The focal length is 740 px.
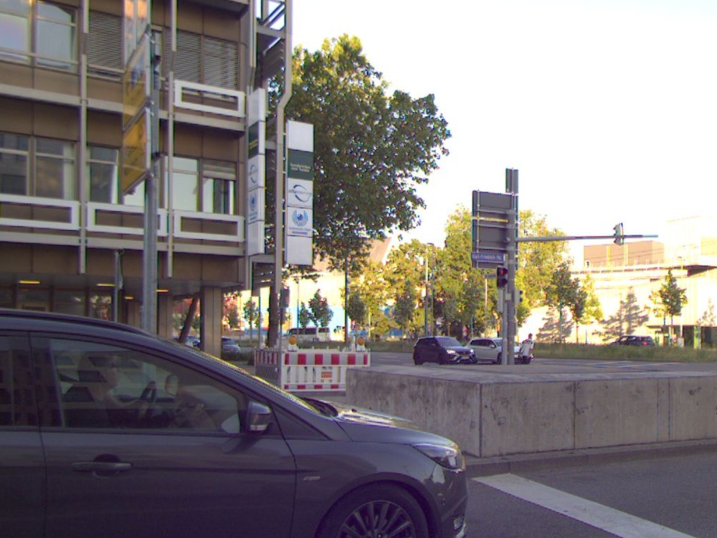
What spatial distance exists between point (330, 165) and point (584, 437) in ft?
98.6

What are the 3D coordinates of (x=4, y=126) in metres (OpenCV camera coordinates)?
(-10.33, -3.99, 23.98)

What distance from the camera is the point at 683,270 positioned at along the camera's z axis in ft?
243

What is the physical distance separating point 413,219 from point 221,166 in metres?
10.9

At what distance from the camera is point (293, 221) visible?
93.2 feet

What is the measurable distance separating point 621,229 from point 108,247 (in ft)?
65.0

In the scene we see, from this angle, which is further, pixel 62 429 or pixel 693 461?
pixel 693 461

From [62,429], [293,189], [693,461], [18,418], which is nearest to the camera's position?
[18,418]

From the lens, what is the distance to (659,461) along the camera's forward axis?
7486 millimetres

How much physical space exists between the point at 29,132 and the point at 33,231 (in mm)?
3194

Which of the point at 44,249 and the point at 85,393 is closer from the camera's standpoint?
the point at 85,393

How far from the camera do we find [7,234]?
22.7 m

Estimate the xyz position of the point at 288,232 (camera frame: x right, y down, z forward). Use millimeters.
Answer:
(-2473, -1245, 28287)

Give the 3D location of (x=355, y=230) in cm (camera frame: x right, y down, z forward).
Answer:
(-3, -230, 4731)

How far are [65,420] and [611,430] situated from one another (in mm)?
6084

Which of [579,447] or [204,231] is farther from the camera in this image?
[204,231]

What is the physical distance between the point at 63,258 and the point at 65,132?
3741 millimetres

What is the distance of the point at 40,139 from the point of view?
2537 cm

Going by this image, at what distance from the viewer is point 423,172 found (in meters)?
35.3

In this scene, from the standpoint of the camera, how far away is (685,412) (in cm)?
857

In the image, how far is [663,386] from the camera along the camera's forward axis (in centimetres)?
844

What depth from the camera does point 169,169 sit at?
29.3m

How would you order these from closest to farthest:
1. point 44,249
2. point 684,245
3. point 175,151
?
point 44,249 → point 175,151 → point 684,245
